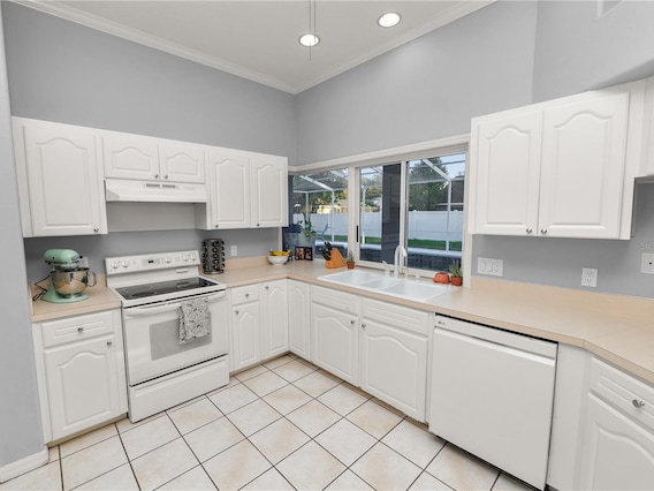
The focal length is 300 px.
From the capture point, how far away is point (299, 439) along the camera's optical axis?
1999mm

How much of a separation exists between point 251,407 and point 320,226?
2201 mm

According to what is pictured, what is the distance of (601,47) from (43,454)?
12.4 ft

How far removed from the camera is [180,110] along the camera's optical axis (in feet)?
9.26

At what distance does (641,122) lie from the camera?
151 cm

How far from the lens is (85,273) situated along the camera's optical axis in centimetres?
206

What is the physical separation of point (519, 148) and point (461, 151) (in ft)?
2.18

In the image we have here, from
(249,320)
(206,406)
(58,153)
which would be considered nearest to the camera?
(58,153)

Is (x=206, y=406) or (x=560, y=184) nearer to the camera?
(x=560, y=184)

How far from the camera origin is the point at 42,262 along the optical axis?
215cm

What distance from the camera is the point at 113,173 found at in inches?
86.8

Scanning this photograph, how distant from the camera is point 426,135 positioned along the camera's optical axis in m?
2.61

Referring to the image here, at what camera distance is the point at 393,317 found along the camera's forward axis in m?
2.19

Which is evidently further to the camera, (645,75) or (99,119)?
(99,119)

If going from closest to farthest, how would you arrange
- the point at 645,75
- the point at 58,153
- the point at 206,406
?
the point at 645,75 → the point at 58,153 → the point at 206,406

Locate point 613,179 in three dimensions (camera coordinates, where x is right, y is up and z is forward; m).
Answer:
(1.44, 0.33, 1.60)

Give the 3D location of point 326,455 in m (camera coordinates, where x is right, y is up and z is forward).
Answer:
(-0.01, -1.30, 1.88)

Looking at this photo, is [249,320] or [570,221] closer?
[570,221]

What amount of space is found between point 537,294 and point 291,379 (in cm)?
204

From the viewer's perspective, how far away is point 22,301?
164 centimetres

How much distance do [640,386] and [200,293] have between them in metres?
2.52

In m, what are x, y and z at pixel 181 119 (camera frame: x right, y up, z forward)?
(-1.40, 1.21, 2.84)

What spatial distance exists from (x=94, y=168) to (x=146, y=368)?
58.7 inches
